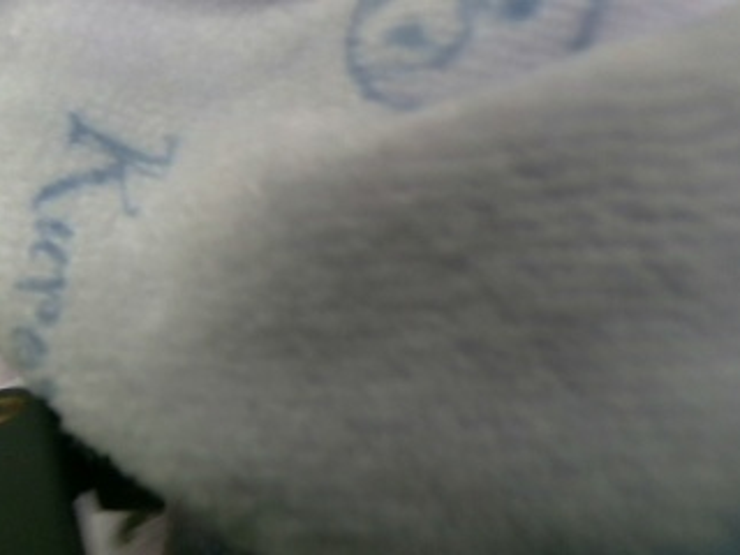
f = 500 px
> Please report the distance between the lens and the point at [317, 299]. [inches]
2.8 inches.
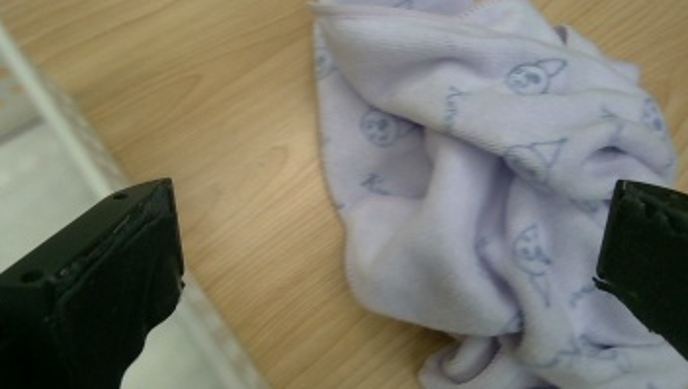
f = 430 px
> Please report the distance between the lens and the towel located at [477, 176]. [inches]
7.0 inches.
